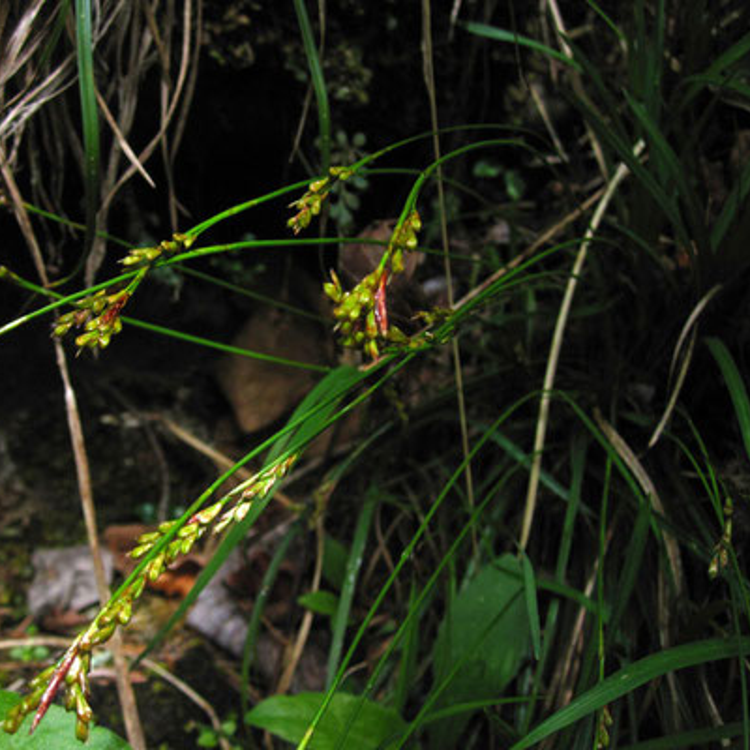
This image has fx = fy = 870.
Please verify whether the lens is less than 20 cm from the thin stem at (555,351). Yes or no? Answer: No.
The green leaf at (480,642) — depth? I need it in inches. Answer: Roughly 9.4 in.
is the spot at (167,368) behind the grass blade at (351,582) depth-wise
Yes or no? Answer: Yes.
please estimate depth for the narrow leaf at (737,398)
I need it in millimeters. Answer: Roughly 236 mm.
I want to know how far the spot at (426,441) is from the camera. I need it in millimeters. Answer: Roughly 316 mm.
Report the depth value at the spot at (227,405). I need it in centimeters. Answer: Roughly 37.7 cm.
